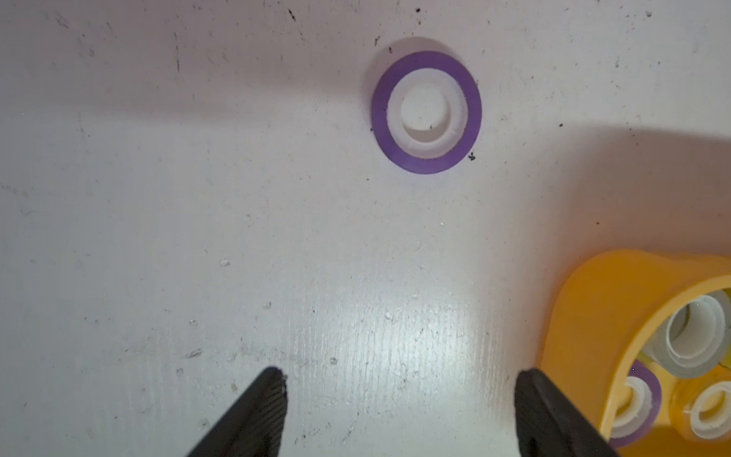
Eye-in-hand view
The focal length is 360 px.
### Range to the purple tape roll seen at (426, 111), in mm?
about 170 mm

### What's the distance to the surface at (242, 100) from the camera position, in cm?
about 16.4 cm

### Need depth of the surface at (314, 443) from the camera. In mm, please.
about 215 mm

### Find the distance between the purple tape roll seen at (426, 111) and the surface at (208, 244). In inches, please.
about 4.8 in

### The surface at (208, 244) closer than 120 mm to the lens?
no

